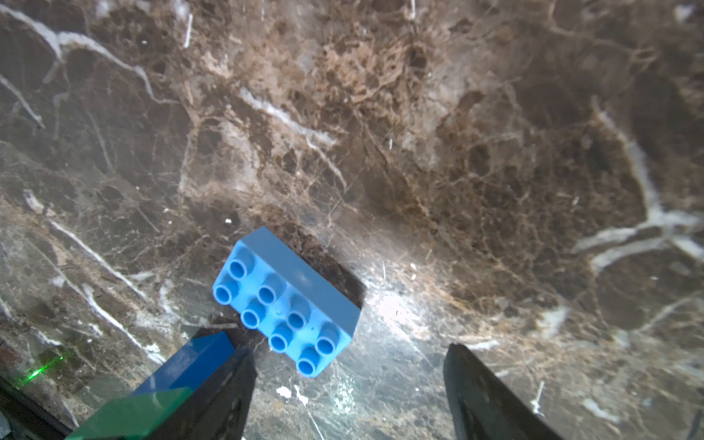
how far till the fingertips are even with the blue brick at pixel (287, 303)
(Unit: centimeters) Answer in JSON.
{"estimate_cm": 1.8}
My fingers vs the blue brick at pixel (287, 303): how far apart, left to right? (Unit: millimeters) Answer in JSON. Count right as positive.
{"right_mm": -29}
